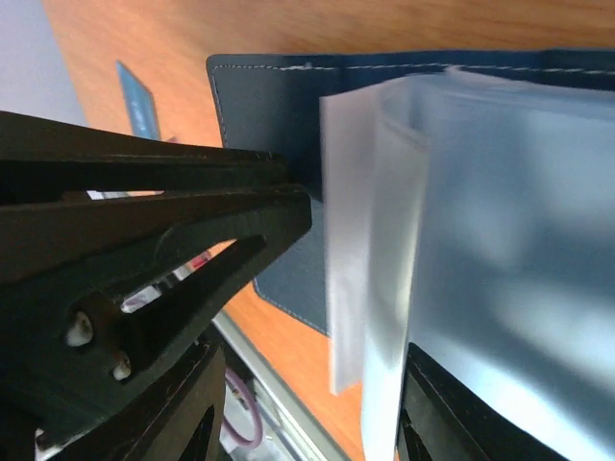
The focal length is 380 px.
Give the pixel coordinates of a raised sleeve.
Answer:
[384, 240]

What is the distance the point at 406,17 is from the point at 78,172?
8.5 centimetres

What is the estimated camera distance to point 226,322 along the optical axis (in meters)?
0.32

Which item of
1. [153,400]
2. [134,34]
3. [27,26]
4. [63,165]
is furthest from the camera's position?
[27,26]

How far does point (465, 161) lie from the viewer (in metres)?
0.08

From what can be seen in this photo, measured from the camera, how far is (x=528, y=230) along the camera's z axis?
7.7cm

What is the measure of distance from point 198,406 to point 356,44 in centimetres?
9.4

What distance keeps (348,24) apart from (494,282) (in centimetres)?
7.4

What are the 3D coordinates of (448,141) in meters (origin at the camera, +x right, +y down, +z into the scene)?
(0.031, -0.018, 0.080)

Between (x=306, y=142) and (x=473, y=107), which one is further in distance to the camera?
(x=306, y=142)

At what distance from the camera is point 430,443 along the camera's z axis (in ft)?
0.23

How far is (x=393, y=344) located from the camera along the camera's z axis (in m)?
0.09

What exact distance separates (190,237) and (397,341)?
0.05 meters

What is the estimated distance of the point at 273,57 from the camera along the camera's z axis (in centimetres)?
11.7

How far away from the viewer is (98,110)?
37.4 centimetres

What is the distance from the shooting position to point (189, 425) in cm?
7.4

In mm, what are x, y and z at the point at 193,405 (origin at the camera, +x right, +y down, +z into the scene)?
(-22, 36, 75)

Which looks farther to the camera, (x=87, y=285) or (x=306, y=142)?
(x=306, y=142)
